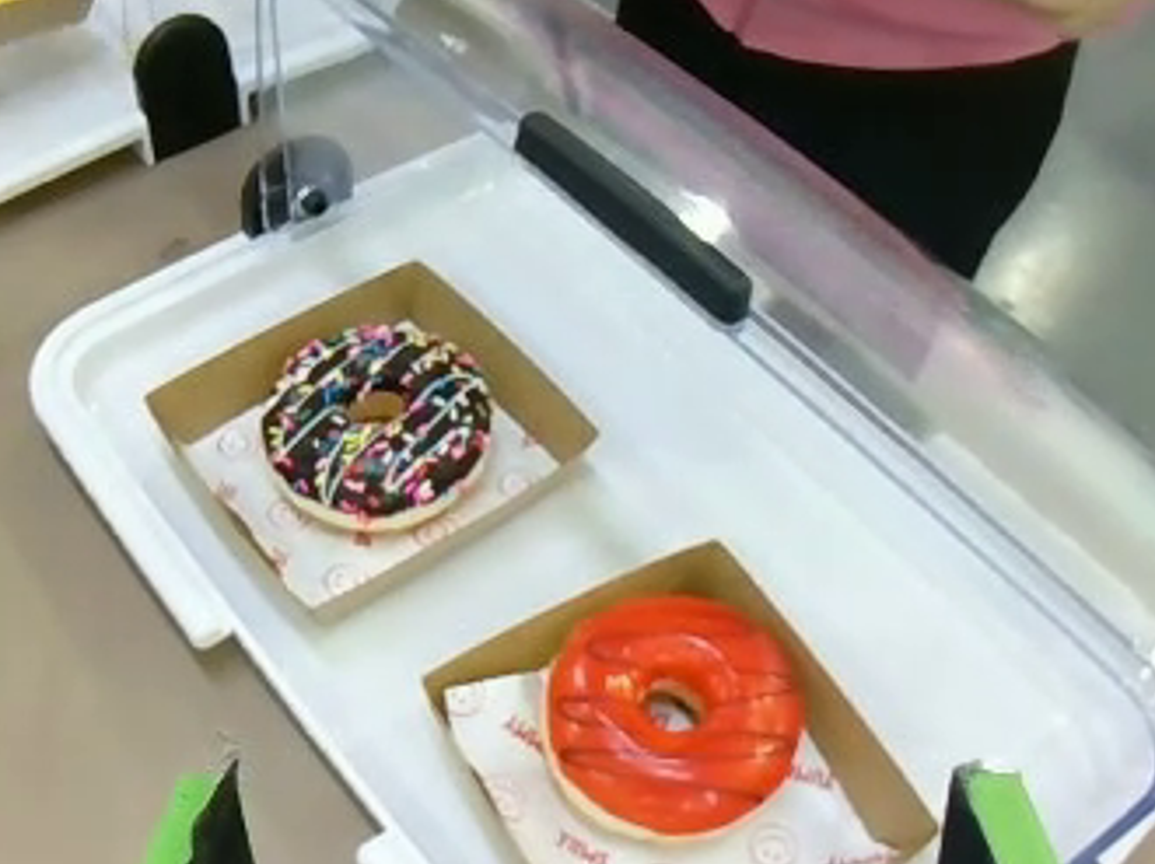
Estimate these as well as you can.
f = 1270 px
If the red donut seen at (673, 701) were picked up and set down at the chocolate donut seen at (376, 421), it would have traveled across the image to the left.
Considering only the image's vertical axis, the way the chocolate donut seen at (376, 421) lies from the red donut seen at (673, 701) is up.
